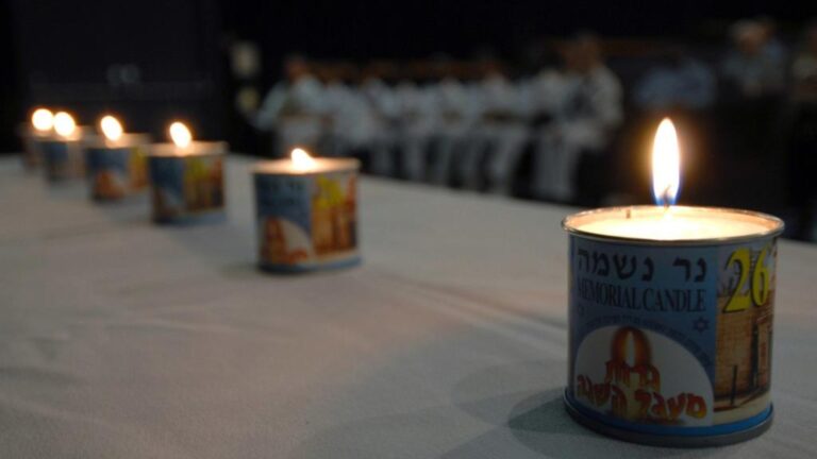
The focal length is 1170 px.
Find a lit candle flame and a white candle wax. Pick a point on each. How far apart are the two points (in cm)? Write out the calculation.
Lit candle flame: pixel (666, 164), depth ≈ 35.9 cm
White candle wax: pixel (671, 223), depth ≈ 35.1 cm
Difference across the image ≈ 1.8 cm
Depth difference = 35.9 − 35.1 = 0.8 cm
Distance = √(difference across the image² + depth difference²) = √(1.8² + 0.8²) = 2.0 cm
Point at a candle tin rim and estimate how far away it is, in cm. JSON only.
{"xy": [700, 241], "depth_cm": 30.6}
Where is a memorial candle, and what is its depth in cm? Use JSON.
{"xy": [671, 317], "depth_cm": 31.1}
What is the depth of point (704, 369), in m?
0.31
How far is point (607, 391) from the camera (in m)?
0.32
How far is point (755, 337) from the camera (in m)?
0.32
